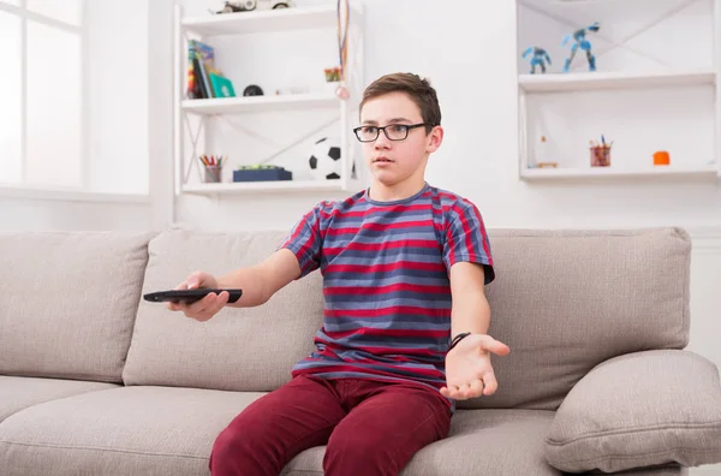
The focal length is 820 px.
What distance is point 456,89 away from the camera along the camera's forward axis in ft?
10.7

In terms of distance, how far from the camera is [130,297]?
80.7 inches

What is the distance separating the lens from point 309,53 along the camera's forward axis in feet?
11.4

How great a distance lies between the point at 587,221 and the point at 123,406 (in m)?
2.04

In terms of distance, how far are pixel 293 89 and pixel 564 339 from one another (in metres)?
2.11

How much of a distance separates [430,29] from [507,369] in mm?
1960

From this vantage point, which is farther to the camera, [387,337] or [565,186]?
[565,186]

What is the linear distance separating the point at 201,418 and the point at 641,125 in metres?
2.18

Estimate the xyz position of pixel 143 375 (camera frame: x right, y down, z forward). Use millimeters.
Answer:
(-508, 323, 1926)

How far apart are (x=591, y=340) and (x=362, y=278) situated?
18.9 inches

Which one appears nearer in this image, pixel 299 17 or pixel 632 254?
pixel 632 254

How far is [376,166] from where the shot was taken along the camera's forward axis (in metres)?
1.64

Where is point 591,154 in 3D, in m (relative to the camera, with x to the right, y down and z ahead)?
(0.85, -0.31, 3.02)

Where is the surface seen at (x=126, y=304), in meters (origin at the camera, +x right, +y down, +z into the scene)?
(-0.58, 0.17, 2.04)

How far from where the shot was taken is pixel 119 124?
355cm

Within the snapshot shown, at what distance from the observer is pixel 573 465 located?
1252 millimetres

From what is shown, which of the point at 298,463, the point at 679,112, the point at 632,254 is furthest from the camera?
the point at 679,112

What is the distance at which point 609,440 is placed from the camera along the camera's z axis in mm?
1215

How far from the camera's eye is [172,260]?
6.62 feet

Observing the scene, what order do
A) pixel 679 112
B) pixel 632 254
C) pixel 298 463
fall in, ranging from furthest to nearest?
1. pixel 679 112
2. pixel 632 254
3. pixel 298 463

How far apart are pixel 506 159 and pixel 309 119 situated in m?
0.85

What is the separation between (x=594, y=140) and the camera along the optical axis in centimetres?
312
